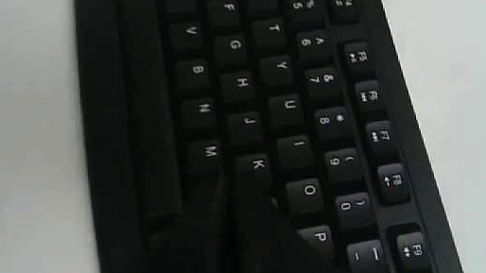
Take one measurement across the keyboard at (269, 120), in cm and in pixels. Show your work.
Physical span: about 14.6 cm
Endpoints: (84, 136), (411, 108)
Apparent span = sqrt((411 - 84)^2 + (136 - 108)^2) = 328 px
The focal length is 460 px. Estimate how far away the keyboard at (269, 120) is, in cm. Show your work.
Distance = focal length * physical span / apparent span = 460 * 14.6 / 328 = 20.5 cm
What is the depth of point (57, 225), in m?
0.203
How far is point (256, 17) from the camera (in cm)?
22.0
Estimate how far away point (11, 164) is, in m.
0.209
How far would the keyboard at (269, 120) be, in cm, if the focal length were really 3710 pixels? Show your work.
Distance = focal length * physical span / apparent span = 3710 * 14.6 / 328 = 165.1 cm
